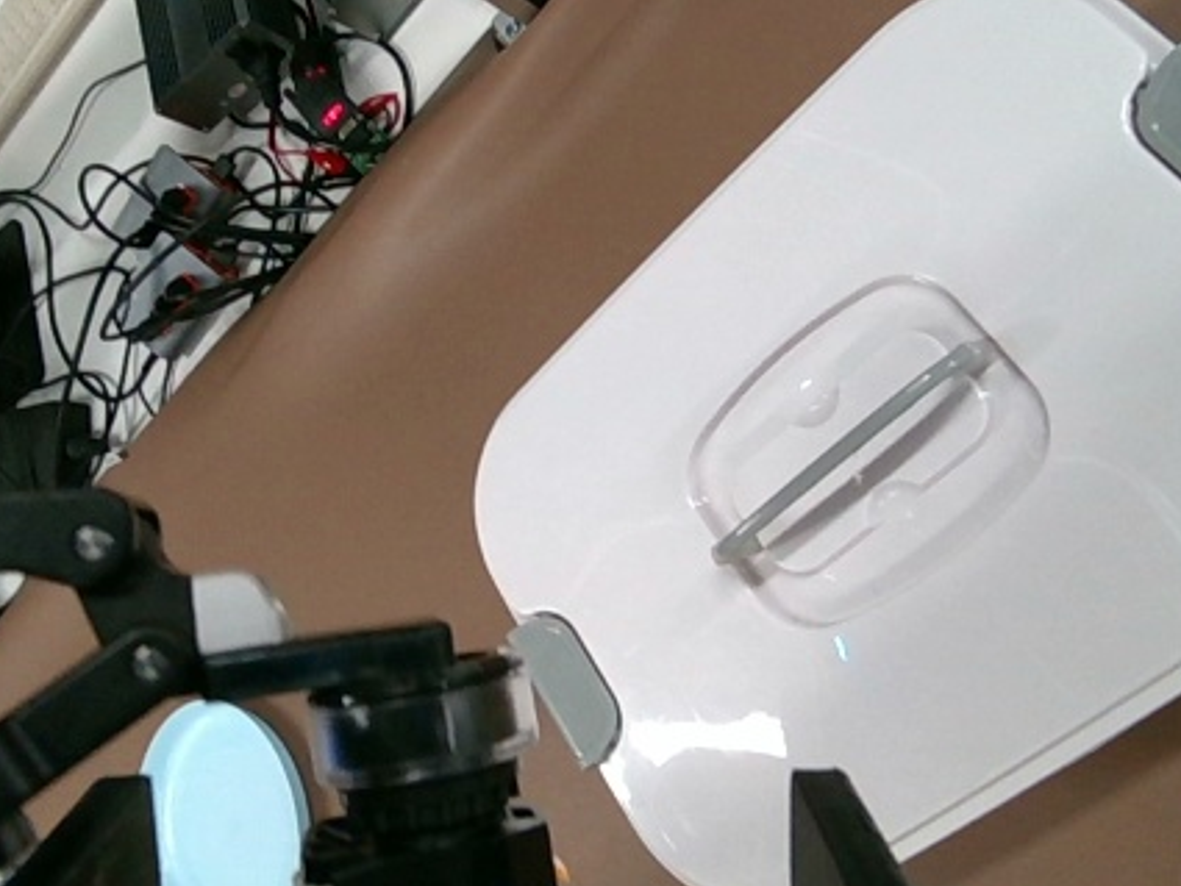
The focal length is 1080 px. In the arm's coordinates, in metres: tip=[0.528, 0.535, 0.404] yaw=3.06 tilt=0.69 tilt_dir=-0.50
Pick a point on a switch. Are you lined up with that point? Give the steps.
Switch: pixel (448, 856)
Where the gripper would land, going straight down: (474, 792)
Error right in the picture ≈ 0.013 m, after correcting for the viewing angle (in raw pixels, the point is left of the landing spot)
Error up in the picture ≈ -0.003 m
Picture right, in the arm's axes = (cos(yaw), sin(yaw)) = (cos(3.06), sin(3.06)) = (-0.997, 0.082)
Picture up, in the arm's axes = (-sin(yaw), cos(yaw)) = (-0.082, -0.997)
Move = error right × picture right + error up × picture up = 0.013 × (-0.997, 0.082) + (-0.003) × (-0.082, -0.997) = (-0.013, 0.004) m
Goal = tip + move = (0.528, 0.535) + (-0.013, 0.004) = (0.515, 0.539) m
Distance to move = √((-0.013)² + 0.004²) = 0.014 m
Lined up (within 0.02 m)? 0.014 < 0.02, so yes
